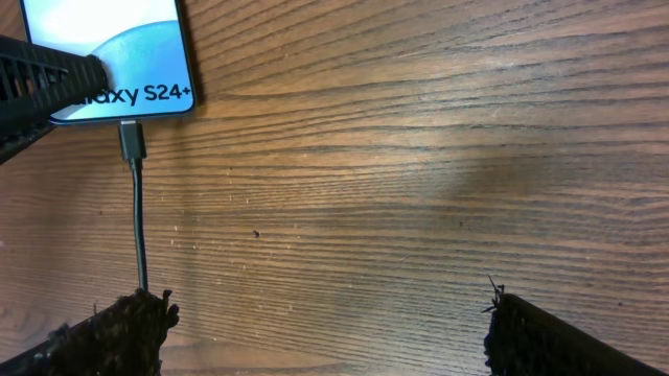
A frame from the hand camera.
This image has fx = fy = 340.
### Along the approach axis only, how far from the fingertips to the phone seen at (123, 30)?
Looks like 14 cm.

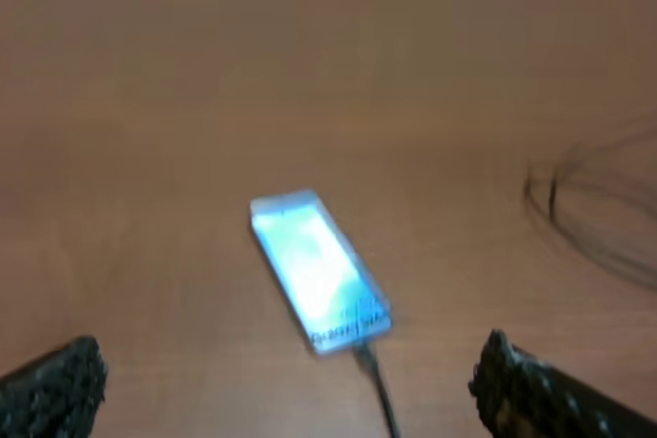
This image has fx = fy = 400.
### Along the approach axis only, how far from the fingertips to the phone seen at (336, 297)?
Looks like 20 cm.

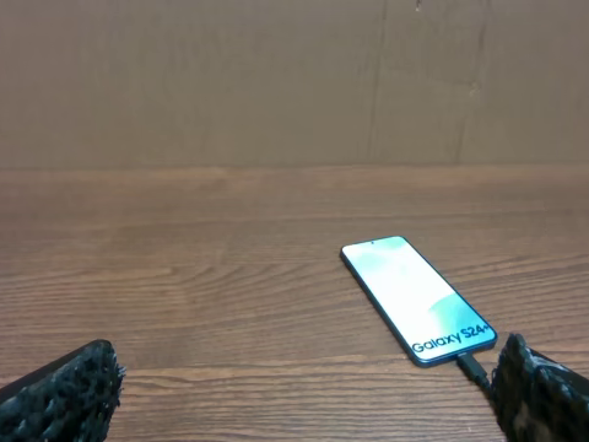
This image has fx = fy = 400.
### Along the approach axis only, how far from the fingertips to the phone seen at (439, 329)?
Looks like 18 cm.

